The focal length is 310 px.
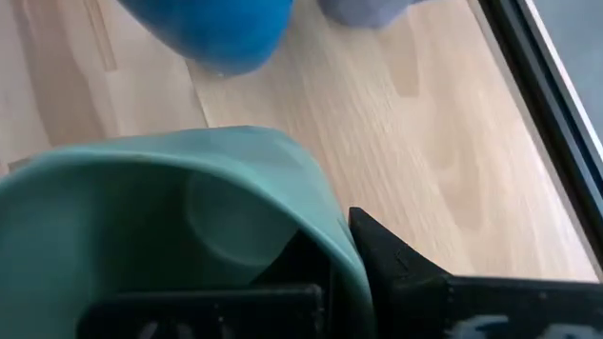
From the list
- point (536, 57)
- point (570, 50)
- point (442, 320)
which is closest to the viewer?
point (442, 320)

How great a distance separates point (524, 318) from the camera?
0.116 feet

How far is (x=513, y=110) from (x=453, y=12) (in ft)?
0.261

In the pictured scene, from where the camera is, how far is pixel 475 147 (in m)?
0.199

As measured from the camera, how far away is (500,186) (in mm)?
196

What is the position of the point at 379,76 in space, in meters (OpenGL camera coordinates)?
(0.053, 0.062, -0.206)

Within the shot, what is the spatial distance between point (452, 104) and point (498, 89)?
3.5 centimetres

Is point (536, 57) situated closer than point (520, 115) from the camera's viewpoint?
No

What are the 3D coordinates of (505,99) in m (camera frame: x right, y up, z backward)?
(0.137, 0.047, -0.203)

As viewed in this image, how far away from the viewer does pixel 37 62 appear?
0.844 feet

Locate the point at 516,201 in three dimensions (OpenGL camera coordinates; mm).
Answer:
(139, -21, -194)

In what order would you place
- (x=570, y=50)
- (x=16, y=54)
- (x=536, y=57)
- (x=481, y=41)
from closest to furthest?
(x=481, y=41) < (x=536, y=57) < (x=16, y=54) < (x=570, y=50)

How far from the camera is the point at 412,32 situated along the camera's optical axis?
0.210m

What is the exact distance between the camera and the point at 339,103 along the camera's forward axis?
20.4 cm

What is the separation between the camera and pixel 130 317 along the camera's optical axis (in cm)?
3.6

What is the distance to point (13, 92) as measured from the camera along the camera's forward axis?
0.254 meters

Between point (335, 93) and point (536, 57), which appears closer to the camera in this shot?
point (335, 93)

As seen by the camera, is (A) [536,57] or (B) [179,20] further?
(A) [536,57]

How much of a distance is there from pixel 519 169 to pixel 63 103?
0.345m

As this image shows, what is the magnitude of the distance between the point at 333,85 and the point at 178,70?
0.135 meters

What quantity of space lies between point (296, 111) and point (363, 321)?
0.518 feet

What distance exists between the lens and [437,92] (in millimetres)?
204

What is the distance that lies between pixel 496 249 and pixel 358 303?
0.559 ft
